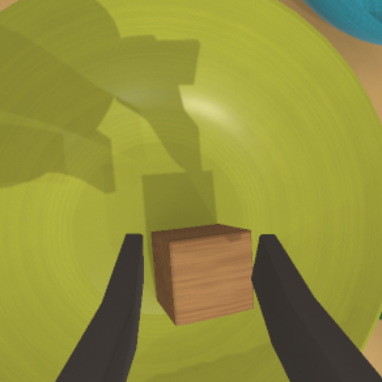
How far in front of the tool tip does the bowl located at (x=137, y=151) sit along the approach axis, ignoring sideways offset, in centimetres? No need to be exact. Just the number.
5

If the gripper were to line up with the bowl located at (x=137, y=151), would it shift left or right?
left

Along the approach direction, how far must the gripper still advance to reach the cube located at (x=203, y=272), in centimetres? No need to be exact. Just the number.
1

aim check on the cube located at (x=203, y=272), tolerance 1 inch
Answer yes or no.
yes

